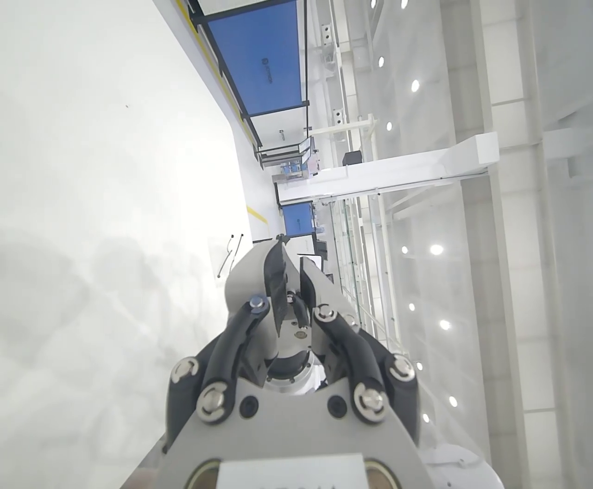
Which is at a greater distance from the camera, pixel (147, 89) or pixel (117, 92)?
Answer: pixel (147, 89)
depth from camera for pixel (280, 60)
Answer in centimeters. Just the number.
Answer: 202
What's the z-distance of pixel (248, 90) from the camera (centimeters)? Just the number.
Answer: 232
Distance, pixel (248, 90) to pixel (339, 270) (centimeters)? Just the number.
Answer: 434
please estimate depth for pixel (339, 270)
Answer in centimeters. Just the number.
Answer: 562
